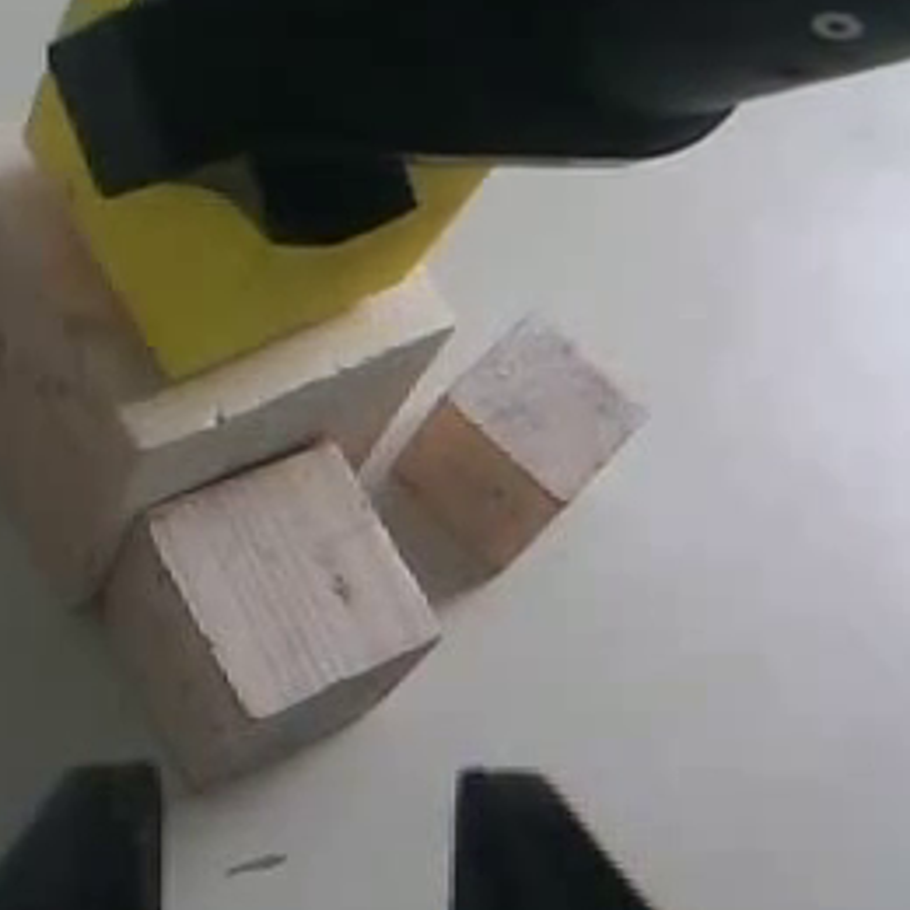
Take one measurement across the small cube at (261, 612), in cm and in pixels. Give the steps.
Real size ≈ 6.6 cm
Edge pixels: (134, 676), (394, 546)
Size in the image = √((394 − 134)² + (676 − 546)²) = 291 px
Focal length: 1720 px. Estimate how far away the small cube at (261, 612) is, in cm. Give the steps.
Depth = focal length × real size / size in the image = 1720 × 6.6 / 291 = 39.0 cm
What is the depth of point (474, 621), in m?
0.43
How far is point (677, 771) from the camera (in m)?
0.42
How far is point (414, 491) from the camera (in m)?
0.44
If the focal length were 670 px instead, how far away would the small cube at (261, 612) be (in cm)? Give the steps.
Depth = focal length × real size / size in the image = 670 × 6.6 / 291 = 15.2 cm
